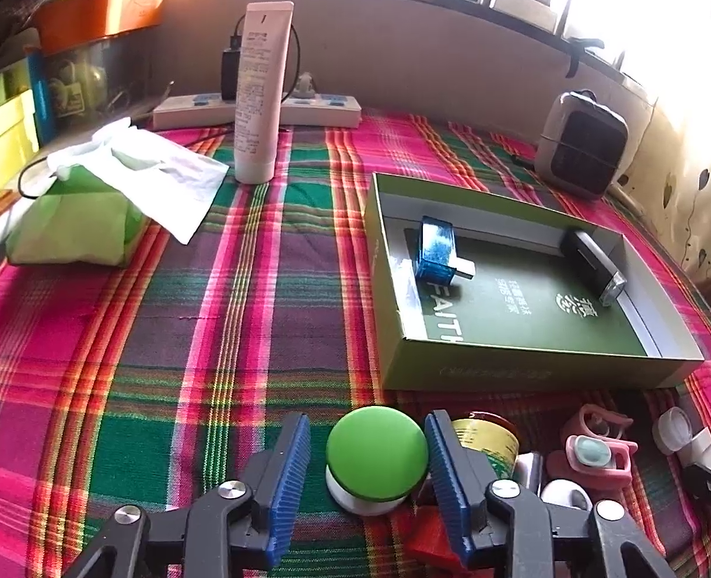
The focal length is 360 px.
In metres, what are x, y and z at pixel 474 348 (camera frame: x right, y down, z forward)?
(0.047, 0.023, 0.135)

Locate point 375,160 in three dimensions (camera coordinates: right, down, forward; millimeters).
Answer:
(19, -128, 341)

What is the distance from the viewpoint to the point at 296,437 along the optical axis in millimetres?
98

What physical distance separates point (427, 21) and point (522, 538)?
62.6 cm

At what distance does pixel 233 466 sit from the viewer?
12.1 cm

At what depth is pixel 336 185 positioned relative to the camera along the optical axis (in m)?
0.288

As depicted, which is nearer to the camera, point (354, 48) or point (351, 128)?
point (351, 128)

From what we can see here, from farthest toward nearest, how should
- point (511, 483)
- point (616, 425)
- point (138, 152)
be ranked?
point (138, 152)
point (616, 425)
point (511, 483)

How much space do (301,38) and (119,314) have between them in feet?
1.700

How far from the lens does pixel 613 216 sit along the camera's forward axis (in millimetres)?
409

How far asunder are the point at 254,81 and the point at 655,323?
363mm

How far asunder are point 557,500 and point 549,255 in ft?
0.694

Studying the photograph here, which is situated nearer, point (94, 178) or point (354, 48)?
point (94, 178)

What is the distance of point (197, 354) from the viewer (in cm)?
15.5

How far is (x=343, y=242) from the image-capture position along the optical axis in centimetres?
23.2

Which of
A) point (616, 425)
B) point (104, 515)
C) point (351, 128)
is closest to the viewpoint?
point (104, 515)

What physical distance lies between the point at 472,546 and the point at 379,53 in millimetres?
611

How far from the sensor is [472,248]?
25.0 centimetres

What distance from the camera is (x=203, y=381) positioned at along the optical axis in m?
0.146

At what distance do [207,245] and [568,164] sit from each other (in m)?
0.425

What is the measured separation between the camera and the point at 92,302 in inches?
6.53

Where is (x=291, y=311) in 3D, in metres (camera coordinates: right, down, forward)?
(-0.033, 0.011, 0.183)
